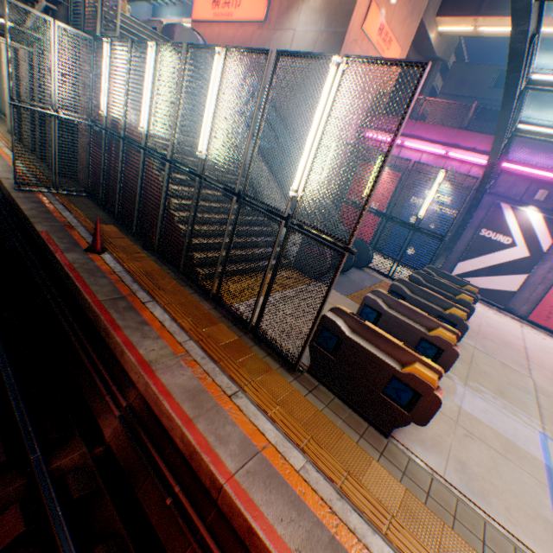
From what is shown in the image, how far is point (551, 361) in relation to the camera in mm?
9586

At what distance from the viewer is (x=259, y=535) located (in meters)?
2.83

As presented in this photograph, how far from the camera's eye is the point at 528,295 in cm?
1263

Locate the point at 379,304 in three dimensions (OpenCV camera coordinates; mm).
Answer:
(2321, 631, 6215)

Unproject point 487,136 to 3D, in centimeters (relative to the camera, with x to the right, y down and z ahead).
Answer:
(981, -648, 1284)

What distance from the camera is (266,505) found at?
121 inches

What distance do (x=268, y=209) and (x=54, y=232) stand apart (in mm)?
5888

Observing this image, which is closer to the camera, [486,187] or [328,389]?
[328,389]

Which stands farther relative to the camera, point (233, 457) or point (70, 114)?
point (70, 114)

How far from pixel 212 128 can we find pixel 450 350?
654 centimetres

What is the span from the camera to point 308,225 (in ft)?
14.8

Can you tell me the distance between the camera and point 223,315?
6074 mm

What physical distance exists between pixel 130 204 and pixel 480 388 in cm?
1103

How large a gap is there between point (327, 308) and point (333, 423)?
152 inches

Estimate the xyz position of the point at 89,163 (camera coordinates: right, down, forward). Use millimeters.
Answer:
(-6633, -3998, 9805)

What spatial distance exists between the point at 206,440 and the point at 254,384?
1.20 m

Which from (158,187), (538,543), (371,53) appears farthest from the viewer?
(371,53)

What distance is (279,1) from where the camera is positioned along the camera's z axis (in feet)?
45.9

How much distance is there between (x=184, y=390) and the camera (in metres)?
4.09

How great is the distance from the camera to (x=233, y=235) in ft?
18.5

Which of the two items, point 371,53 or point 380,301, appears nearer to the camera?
point 380,301

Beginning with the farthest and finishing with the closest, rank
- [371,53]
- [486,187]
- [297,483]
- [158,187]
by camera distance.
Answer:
1. [371,53]
2. [486,187]
3. [158,187]
4. [297,483]

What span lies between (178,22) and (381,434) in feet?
150
